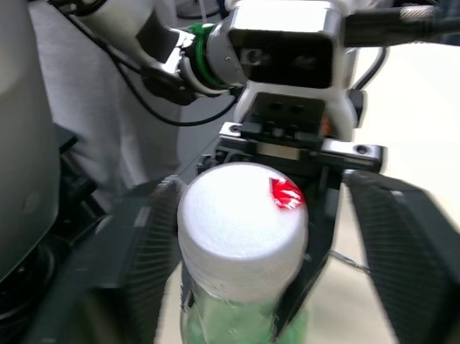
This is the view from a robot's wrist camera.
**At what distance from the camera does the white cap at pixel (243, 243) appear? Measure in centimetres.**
8.7cm

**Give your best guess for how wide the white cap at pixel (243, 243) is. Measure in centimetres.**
3.4cm

